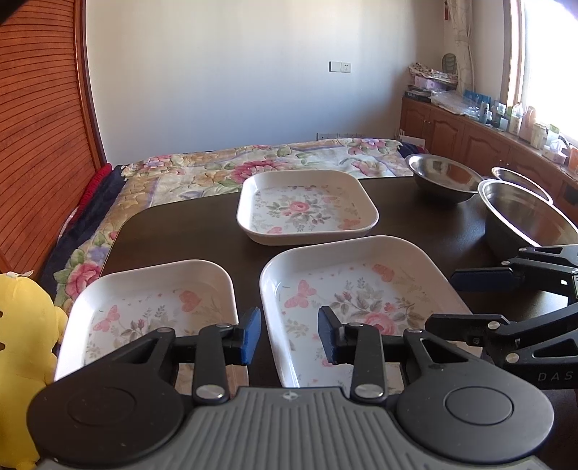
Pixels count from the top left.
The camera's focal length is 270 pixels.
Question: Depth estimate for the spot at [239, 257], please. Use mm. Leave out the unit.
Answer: 257

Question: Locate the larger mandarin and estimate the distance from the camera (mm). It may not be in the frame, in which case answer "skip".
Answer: skip

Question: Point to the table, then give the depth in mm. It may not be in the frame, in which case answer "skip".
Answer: [188, 235], 286 mm

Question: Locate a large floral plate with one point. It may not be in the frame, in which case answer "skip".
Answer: [358, 293]

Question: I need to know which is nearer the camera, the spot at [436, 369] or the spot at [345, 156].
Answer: spot at [436, 369]

